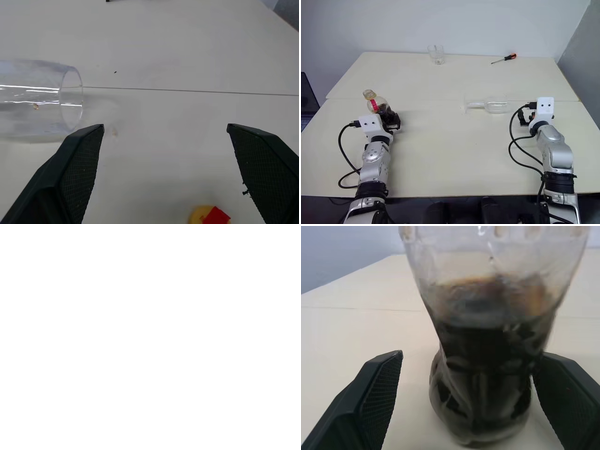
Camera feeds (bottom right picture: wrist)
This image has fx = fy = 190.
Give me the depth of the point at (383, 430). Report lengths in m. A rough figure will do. The depth is 0.07 m.
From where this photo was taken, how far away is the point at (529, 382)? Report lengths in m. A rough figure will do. Estimated at 0.08 m.
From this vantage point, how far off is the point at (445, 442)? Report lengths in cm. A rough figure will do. The camera is 9 cm from the point at (445, 442).
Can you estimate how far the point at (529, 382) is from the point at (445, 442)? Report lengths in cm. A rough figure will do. Somewhere around 5 cm.
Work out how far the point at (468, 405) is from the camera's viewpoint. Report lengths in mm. 75 mm from the camera.
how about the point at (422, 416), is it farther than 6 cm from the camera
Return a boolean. True
